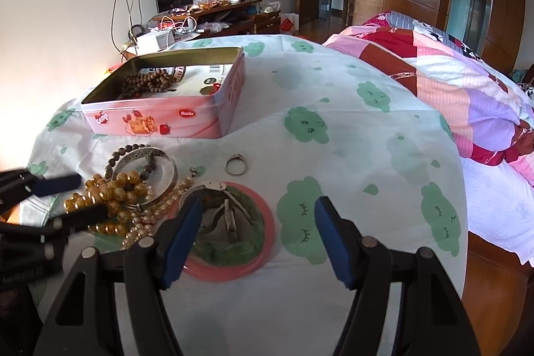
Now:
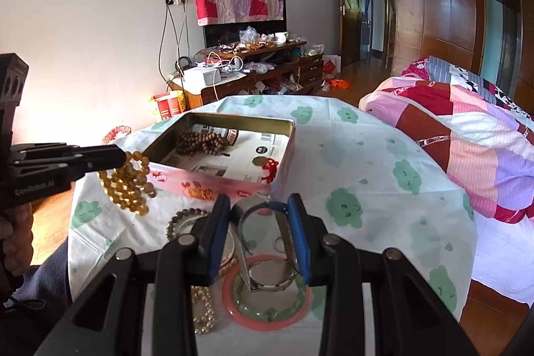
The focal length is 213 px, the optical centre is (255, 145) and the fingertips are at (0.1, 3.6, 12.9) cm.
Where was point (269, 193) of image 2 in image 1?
[214, 106]
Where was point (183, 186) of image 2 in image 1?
[125, 121]
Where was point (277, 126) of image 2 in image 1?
[225, 56]
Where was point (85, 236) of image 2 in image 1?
[33, 200]
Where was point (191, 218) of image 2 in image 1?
[133, 154]
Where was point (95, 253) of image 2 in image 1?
[41, 213]
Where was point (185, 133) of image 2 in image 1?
[130, 76]
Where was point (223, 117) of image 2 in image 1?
[168, 54]
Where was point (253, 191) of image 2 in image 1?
[196, 107]
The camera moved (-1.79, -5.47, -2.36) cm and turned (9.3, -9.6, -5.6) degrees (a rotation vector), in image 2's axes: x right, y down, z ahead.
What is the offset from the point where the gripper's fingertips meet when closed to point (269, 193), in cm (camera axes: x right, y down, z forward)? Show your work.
Same point in image 1: (214, 106)
Lens distortion: small
With the camera's turn undone = (214, 106) rotated by (-9.3, 9.6, 5.6) degrees = (253, 139)
Shift in y = 139 - 193 = -54 px
Pixels from centre = 139 - 145 = -6 px
Depth = (focal length * move down - pixels from centre * move ahead) / shift = (213 * (-5.47) - (-6) * (-2.36)) / (-54) = (-1165.11 - 14.16) / (-54) = -1179.27 / (-54) = 21.8 cm
Right of the camera: about 1.4 cm
Down from the camera: about 5.1 cm
From the fingertips = (right, down, depth) - fingertips = (1.4, 5.1, 21.8) - (0.1, 3.6, 12.9) = (1.3, 1.5, 8.9) cm
Between the fingers? no
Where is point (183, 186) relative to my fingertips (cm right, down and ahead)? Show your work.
Same point in image 1: (125, 121)
Lens distortion: too large to triangulate
Depth by eye: about 25.2 cm
Right of the camera: about -9.0 cm
Down from the camera: about 5.1 cm
From the fingertips = (right, down, depth) - fingertips = (-9.0, 5.1, 25.2) - (0.1, 3.6, 12.9) = (-9.1, 1.5, 12.3) cm
Between the fingers? no
